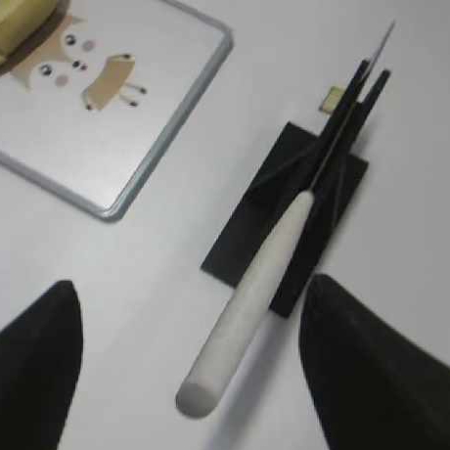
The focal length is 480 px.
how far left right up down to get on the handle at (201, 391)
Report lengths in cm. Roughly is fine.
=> 0 cm to the right, 9 cm down
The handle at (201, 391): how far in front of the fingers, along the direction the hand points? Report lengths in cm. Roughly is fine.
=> 7 cm
